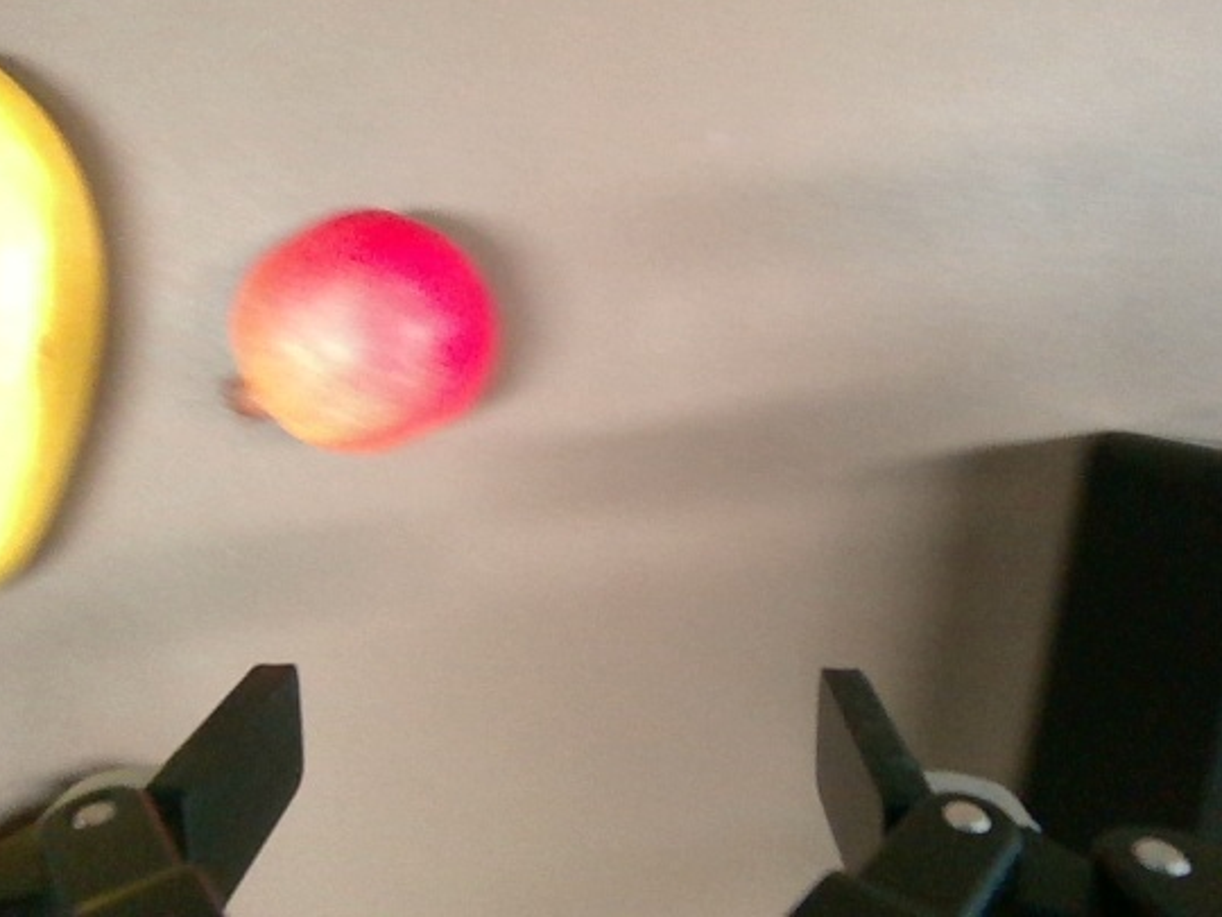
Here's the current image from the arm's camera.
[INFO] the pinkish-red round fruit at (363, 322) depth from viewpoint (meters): 0.24
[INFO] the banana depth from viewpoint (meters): 0.27
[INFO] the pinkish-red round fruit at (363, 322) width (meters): 0.08
